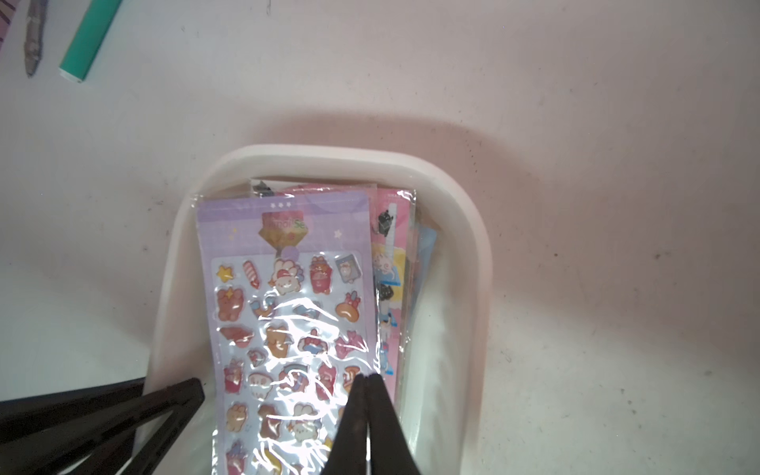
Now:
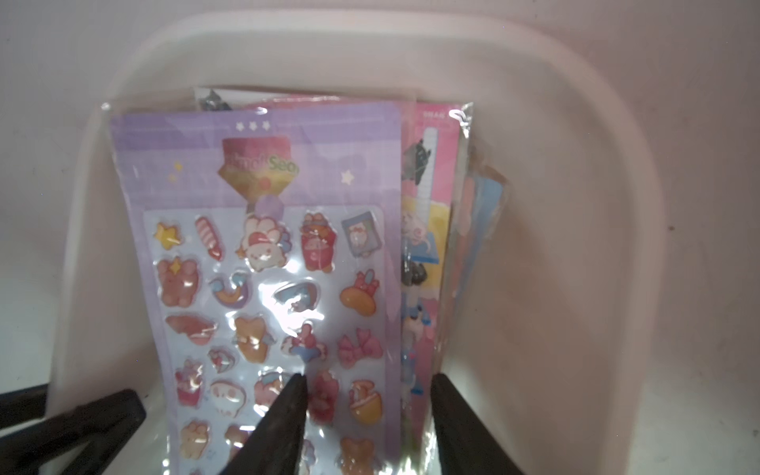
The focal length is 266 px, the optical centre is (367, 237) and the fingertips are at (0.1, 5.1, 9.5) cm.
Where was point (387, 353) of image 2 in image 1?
[367, 347]
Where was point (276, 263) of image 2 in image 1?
[294, 289]
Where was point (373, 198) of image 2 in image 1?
[354, 246]
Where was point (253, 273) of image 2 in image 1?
[279, 296]
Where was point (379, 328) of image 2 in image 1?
[362, 330]
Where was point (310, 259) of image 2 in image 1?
[316, 285]
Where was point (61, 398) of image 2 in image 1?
[156, 381]
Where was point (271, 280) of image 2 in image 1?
[290, 301]
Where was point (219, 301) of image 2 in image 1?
[256, 315]
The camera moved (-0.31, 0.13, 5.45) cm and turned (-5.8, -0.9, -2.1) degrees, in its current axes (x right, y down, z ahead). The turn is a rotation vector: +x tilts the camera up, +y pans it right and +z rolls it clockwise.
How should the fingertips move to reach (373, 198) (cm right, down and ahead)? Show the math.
Match in image 1: (354, 246)
Lens distortion: small, but non-square pixels can throw off triangulation
Estimated depth ≈ 9.1 cm
Right of the camera = (x - centre x) · depth / focal length = (373 - 367) · 9.1 / 266 = 0.2 cm
Down from the camera = (y - centre y) · depth / focal length = (198 - 237) · 9.1 / 266 = -1.3 cm
From the fingertips = (right, down, depth) - fingertips = (0.2, -1.3, 9.1) - (0.1, 5.1, 9.5) = (0.1, -6.4, -0.4) cm
Would closing now pinch that exact spot? no
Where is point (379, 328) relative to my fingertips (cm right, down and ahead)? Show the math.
Match in image 1: (362, 330)
Lens distortion: small, but non-square pixels can throw off triangulation
Estimated depth ≈ 9.9 cm
Right of the camera ≈ 0.4 cm
Down from the camera ≈ 3.2 cm
From the fingertips = (right, down, depth) - fingertips = (0.4, 3.2, 9.9) - (0.1, 5.1, 9.5) = (0.3, -1.9, 0.4) cm
Would closing now pinch that exact spot? maybe
